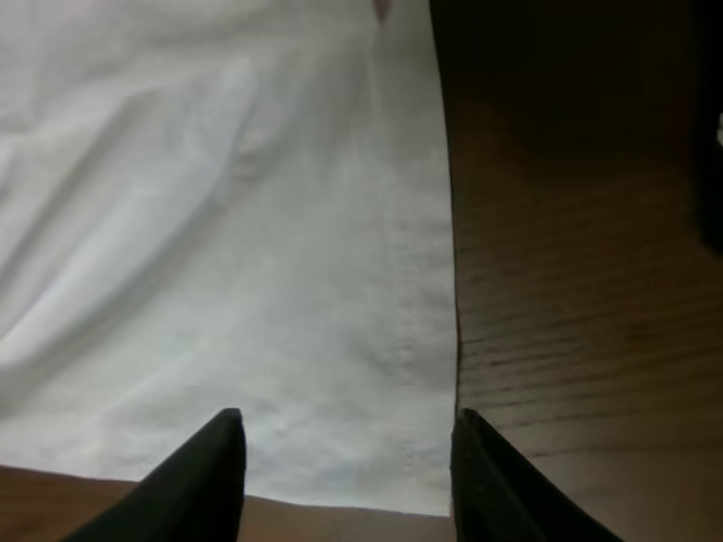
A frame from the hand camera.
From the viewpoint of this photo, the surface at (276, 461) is 8 inches away.
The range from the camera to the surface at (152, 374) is 8 inches.
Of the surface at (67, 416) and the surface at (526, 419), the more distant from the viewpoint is the surface at (67, 416).
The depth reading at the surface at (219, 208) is 7 inches.
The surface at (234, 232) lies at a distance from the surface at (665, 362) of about 6 inches.
